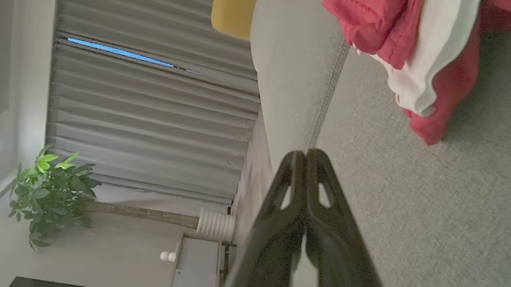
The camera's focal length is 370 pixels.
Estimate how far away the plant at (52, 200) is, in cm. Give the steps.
True size ≈ 71.9 cm
Endpoints: (41, 246), (62, 161)
Size in the image = √((62 − 41)² + (246 − 161)²) = 88 px
Distance = focal length × true size ÷ size in the image = 370 × 71.9 ÷ 88 = 302.3 cm
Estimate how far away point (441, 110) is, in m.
0.17
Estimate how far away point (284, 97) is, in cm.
74.8
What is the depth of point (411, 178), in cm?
21.5
